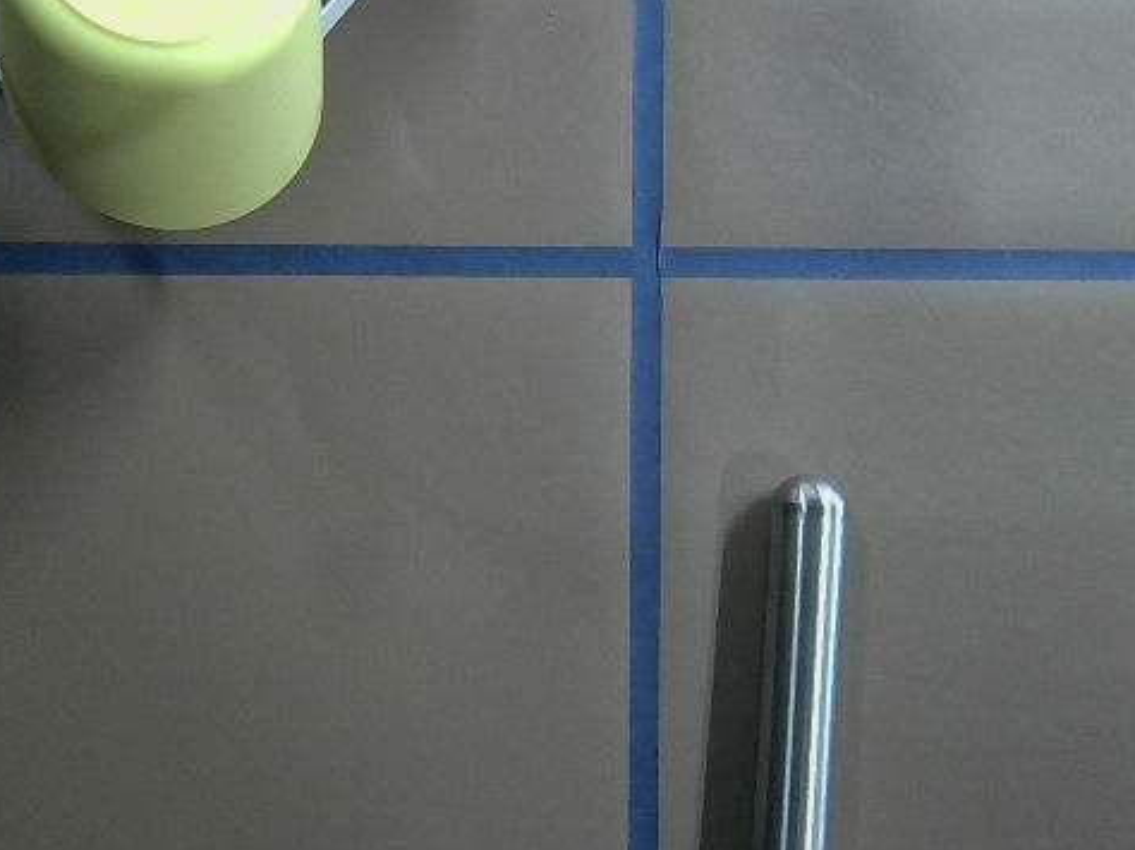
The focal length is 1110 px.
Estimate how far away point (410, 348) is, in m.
0.353
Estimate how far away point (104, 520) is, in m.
0.351
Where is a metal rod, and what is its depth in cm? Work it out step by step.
Location: (808, 506)
Endpoints: (768, 742), (830, 745)
Size in pixels = √((830 − 768)² + (745 − 742)²) = 62 px
Real size ≈ 1.9 cm
Distance from the camera = focal length × real size ÷ size in pixels = 1110 × 1.9 ÷ 62 = 34.0 cm
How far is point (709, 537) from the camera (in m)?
0.357
